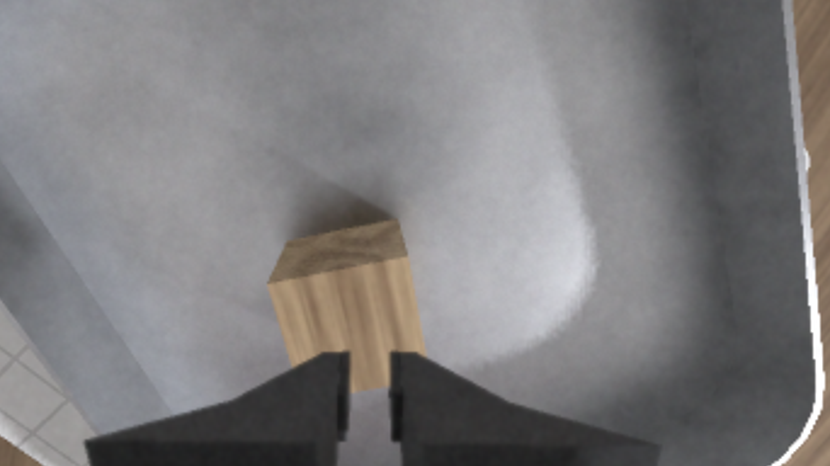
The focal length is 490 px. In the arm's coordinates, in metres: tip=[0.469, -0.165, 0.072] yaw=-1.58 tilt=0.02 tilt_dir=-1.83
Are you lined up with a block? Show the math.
Block: at (348, 299)
Going straight down, the gripper lands at: (366, 270)
Gap right in the picture ≈ -0.006 m
Gap up in the picture ≈ -0.011 m
Picture right, in the arm's axes = (cos(yaw), sin(yaw)) = (cos(-1.58), sin(-1.58)) = (-0.009, -1.000)
Picture up, in the arm's axes = (-sin(yaw), cos(yaw)) = (1.000, -0.009)
Move = gap right × picture right + gap up × picture up = -0.006 × (-0.009, -1.000) + (-0.011) × (1.000, -0.009) = (-0.011, 0.006) m
Goal = tip + move = (0.469, -0.165) + (-0.011, 0.006) = (0.458, -0.159) m
Distance to move = √((-0.011)² + 0.006²) = 0.013 m
Lined up (within 0.02 m)? 0.013 < 0.02, so yes
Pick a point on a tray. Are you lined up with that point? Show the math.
Tray: at (365, 81)
Going straight down, the gripper lands at: (366, 270)
Gap right in the picture ≈ 0.000 m
Gap up in the picture ≈ 0.062 m
Picture right, in the arm's axes = (cos(yaw), sin(yaw)) = (cos(-1.58), sin(-1.58)) = (-0.009, -1.000)
Picture up, in the arm's axes = (-sin(yaw), cos(yaw)) = (1.000, -0.009)
Move = gap right × picture right + gap up × picture up = 0.000 × (-0.009, -1.000) + 0.062 × (1.000, -0.009) = (0.062, -0.001) m
Goal = tip + move = (0.469, -0.165) + (0.062, -0.001) = (0.531, -0.166) m
Distance to move = √(0.062² + (-0.001)²) = 0.062 m
Lined up (within 0.02 m)? 0.062 ≥ 0.02, so no
